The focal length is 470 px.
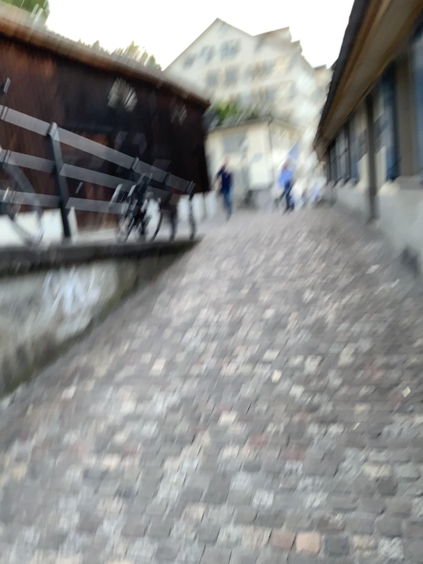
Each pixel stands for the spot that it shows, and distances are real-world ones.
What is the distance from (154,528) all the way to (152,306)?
315 centimetres

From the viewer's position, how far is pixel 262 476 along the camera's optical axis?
2.12 metres

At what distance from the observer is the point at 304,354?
3.39 metres

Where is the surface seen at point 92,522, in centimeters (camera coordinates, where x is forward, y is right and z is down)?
(195, -49, 102)

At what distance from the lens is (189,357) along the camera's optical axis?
11.8ft

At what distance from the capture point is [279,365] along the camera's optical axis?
3262 millimetres

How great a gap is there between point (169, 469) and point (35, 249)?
6.66 feet

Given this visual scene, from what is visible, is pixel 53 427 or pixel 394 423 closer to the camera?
pixel 394 423

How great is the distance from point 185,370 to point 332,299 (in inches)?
72.7

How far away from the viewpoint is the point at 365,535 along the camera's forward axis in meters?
1.70

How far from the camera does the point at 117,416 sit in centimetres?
281

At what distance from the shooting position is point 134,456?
2383 millimetres

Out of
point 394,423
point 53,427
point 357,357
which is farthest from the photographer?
point 357,357

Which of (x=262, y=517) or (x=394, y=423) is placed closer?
(x=262, y=517)

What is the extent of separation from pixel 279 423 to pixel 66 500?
113cm

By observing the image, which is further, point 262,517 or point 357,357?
point 357,357

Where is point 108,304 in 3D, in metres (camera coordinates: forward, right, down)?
(4.86, -1.06, 0.29)

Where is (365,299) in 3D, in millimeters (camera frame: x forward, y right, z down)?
(4398, 1456, 223)

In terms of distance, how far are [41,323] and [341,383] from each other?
2246mm

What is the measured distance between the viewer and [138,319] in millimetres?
4594

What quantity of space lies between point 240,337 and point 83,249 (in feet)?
5.34

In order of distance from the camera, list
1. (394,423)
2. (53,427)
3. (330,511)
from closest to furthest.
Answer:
(330,511), (394,423), (53,427)

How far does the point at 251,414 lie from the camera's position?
2.67 m
